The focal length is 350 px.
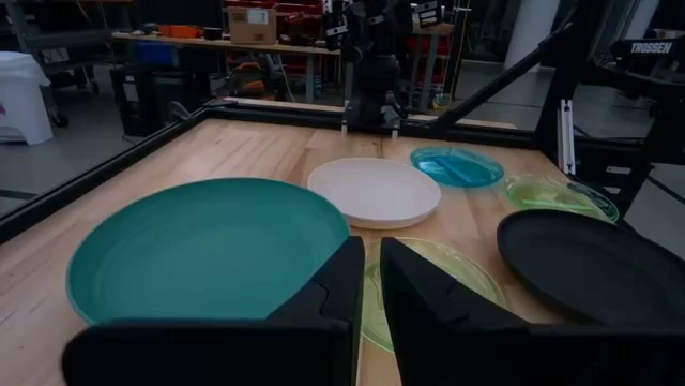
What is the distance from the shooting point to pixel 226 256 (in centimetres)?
36.0

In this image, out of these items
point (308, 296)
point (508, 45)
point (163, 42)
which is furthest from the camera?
point (508, 45)

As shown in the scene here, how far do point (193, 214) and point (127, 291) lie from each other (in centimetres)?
11.9

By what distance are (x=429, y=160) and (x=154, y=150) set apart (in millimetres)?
490

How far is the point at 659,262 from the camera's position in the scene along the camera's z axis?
37.8cm

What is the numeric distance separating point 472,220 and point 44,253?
1.626 feet

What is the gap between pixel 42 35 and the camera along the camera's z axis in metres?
3.02

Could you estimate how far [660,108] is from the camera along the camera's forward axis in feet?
2.27

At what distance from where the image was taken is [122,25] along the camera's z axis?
10.895 ft

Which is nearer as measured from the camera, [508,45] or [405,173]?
[405,173]

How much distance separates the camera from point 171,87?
9.770 ft

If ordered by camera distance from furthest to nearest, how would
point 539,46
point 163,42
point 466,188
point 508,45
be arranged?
point 508,45, point 163,42, point 539,46, point 466,188

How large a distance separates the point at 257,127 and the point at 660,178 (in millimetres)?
3583

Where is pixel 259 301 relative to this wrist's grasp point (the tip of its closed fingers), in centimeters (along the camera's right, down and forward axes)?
(-8.6, 7.4, 19.8)

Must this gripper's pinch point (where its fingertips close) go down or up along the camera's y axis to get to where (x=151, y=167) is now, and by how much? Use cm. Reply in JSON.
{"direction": "up", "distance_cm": 6.4}

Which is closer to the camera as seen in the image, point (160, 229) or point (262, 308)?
point (262, 308)

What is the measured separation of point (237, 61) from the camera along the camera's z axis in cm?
341.5

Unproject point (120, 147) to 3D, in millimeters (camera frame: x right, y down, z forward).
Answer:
(-1815, -397, 2778)

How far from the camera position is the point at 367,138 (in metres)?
0.74

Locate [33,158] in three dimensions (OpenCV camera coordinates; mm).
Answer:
(-2280, -281, 2512)

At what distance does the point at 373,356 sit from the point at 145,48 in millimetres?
3601

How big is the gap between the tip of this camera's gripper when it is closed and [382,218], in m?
0.35

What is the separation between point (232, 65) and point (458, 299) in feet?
12.39

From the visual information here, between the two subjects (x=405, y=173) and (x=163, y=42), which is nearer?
(x=405, y=173)

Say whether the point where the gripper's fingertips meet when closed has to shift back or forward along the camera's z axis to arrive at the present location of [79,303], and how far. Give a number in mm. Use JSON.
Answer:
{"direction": "forward", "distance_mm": 148}

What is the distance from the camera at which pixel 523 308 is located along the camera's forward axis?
1.081ft

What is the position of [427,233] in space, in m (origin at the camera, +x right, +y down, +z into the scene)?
(0.103, 0.046, 0.433)
